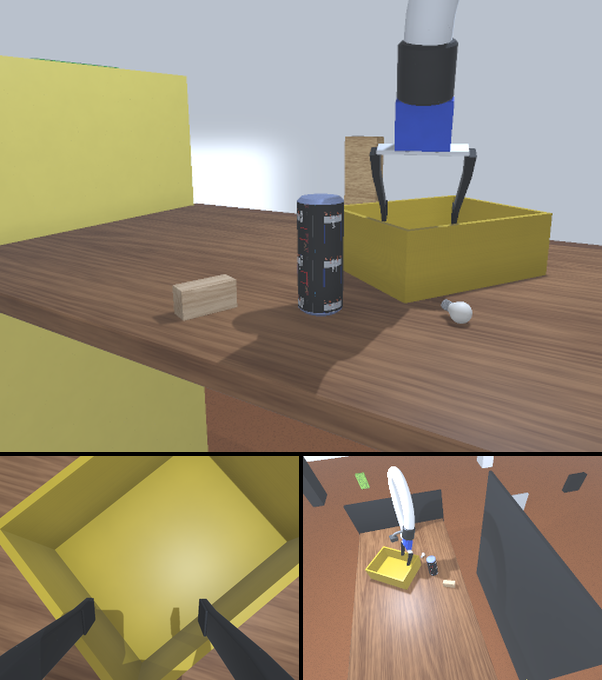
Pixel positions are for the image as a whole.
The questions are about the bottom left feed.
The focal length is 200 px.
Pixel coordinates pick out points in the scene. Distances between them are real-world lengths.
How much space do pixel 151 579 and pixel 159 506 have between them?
9.4 cm

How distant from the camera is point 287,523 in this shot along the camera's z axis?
0.735 feet

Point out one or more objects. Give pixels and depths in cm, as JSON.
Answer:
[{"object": "bin", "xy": [165, 548], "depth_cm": 25.0}]

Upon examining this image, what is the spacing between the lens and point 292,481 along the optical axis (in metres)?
0.184

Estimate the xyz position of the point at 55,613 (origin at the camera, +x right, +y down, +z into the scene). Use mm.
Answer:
(-76, 37, 161)

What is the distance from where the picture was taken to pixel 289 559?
0.178 m

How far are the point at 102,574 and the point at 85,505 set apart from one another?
83 mm

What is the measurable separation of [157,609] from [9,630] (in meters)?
0.188

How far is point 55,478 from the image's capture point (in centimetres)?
17.4

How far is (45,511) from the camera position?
0.190 meters

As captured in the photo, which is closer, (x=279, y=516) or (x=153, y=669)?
(x=153, y=669)

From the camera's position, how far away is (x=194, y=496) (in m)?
0.255

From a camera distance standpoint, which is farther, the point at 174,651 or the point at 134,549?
the point at 134,549

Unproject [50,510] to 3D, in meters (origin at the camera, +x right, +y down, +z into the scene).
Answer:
(-0.094, -0.055, 0.194)

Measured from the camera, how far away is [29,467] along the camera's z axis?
0.905 feet

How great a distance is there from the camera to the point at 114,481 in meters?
0.222

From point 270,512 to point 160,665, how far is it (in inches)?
8.41

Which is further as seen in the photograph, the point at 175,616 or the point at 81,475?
the point at 175,616
